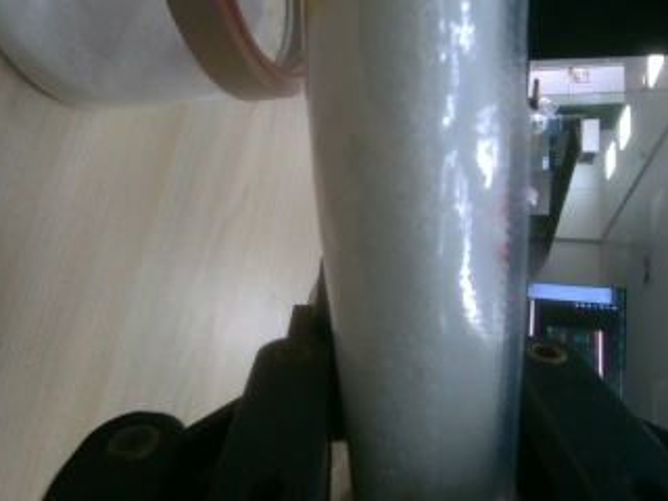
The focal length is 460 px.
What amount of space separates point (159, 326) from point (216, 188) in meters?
0.09

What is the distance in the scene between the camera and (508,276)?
61mm

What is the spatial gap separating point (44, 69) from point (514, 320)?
16.8 cm

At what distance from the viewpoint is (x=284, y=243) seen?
0.36 meters

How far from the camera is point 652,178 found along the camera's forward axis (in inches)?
137.46

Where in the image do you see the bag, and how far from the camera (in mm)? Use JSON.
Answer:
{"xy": [414, 241], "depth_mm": 59}

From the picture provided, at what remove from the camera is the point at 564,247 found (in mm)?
3735

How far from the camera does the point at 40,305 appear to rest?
0.17 meters

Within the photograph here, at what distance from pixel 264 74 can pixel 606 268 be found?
423.4cm

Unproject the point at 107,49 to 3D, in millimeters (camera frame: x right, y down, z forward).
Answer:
(-70, -63, 142)

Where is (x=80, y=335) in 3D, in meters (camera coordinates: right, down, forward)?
(-0.104, 0.035, 0.190)

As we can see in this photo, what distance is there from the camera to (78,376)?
0.19 meters

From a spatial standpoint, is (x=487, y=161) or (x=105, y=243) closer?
(x=487, y=161)

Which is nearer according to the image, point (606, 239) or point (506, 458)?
point (506, 458)

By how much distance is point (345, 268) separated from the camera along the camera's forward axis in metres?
0.07

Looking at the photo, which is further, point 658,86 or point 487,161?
point 658,86

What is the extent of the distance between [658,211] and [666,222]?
14.3cm

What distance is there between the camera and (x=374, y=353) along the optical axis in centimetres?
6.4
